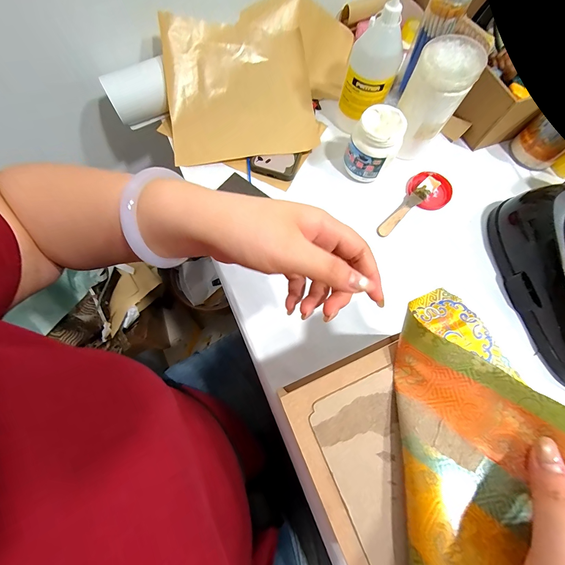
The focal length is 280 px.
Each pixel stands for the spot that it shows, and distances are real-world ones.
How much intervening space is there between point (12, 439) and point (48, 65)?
1.577ft

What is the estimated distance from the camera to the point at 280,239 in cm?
18.5

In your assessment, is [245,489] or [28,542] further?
[245,489]

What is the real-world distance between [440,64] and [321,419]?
1.528ft

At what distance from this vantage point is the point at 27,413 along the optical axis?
0.161 metres

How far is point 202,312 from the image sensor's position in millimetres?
1102

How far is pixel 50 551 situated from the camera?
13.2 centimetres

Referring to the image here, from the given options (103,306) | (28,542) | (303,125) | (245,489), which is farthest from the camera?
(103,306)

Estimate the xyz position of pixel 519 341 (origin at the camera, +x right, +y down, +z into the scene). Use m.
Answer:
(0.343, 0.086, 0.402)

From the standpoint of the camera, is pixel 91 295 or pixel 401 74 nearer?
pixel 401 74

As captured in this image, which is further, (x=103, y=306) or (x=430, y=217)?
(x=103, y=306)

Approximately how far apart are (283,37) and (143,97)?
26.5 centimetres

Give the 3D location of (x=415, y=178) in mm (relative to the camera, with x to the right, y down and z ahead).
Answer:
(231, -180, 481)

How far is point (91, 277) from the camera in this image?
0.734 meters

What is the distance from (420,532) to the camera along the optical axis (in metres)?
0.190

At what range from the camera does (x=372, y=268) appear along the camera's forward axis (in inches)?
8.84

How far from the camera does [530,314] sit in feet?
1.297

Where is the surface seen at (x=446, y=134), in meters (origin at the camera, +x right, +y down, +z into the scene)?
(0.304, -0.274, 0.514)

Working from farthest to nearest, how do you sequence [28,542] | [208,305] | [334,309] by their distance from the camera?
1. [208,305]
2. [334,309]
3. [28,542]

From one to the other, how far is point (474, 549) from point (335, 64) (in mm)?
711

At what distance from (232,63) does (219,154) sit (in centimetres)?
16.2

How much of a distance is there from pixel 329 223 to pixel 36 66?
0.484 m

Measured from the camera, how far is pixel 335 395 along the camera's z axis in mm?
236
